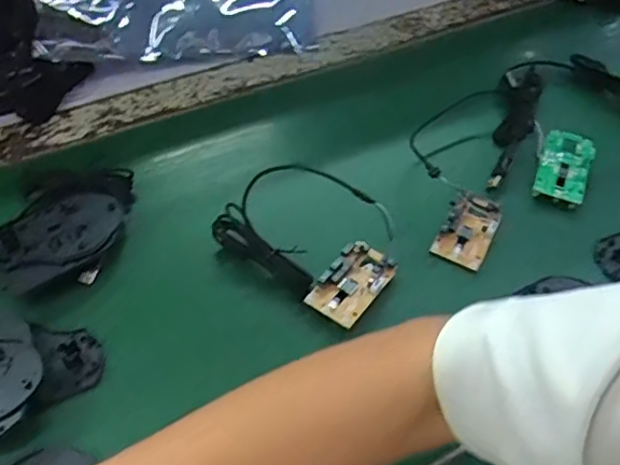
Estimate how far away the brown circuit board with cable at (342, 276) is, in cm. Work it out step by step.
Edges: (246, 187), (389, 283)
Physical size ≈ 14.7 cm
Size in pixels = √((389 − 246)² + (283 − 187)²) = 172 px
Focal length ≈ 610 px
Depth = focal length × physical size / size in pixels = 610 × 14.7 / 172 = 52.1 cm
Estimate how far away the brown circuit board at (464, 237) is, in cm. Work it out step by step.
Edges: (485, 196), (455, 264)
Physical size ≈ 6.6 cm
Size in pixels = √((485 − 455)² + (264 − 196)²) = 74 px
Depth = focal length × physical size / size in pixels = 610 × 6.6 / 74 = 54.4 cm
